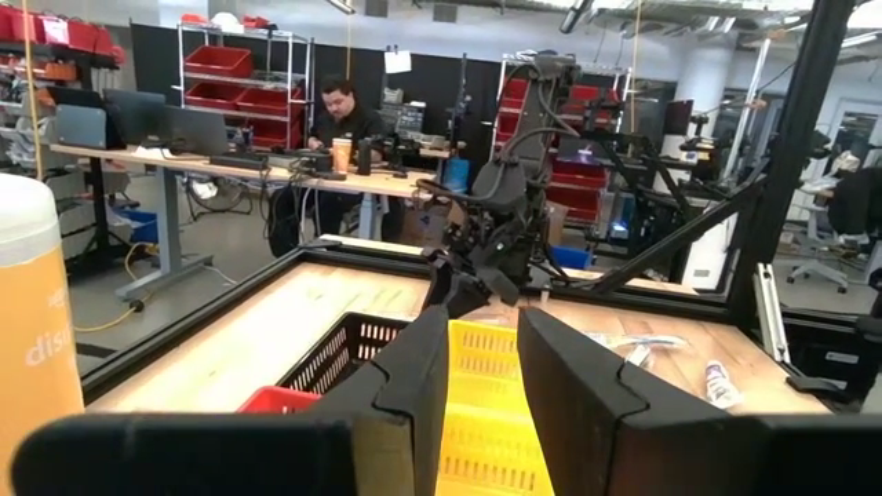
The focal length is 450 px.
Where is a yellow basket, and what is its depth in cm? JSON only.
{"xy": [491, 463], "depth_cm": 33.3}
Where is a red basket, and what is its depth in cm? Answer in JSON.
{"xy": [218, 61], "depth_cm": 508.1}
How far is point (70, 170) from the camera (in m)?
2.548
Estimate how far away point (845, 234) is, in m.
3.647
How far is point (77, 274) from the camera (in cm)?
266.0
